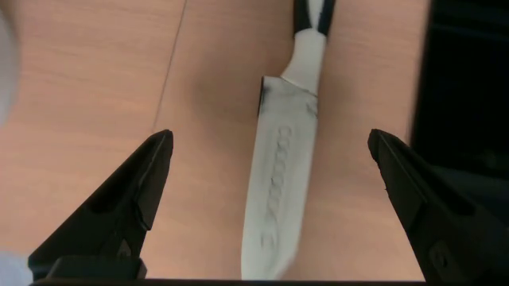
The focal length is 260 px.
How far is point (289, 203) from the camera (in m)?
0.21
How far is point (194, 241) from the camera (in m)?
0.21
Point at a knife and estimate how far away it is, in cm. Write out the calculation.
Position in the image: (289, 99)
Endpoints: (256, 135), (313, 143)
Apparent size = √((313 - 256)² + (143 - 135)²) = 58 px
Physical size ≈ 4.7 cm
Distance from the camera = focal length × physical size / apparent size = 260 × 4.7 / 58 = 21.1 cm
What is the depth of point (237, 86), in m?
0.23
